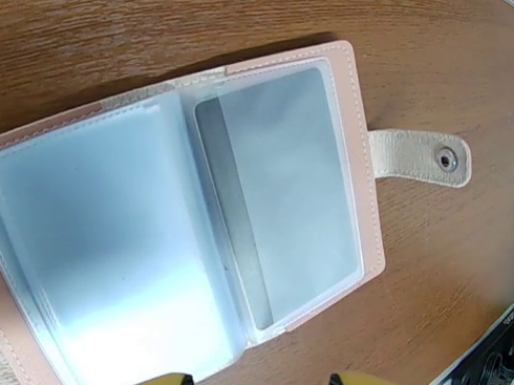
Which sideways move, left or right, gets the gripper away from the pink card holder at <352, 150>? left
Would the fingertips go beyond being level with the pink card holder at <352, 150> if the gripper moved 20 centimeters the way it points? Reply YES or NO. YES
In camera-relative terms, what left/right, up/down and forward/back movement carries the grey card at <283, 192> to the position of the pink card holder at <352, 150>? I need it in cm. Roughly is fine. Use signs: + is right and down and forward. [3, -2, 2]
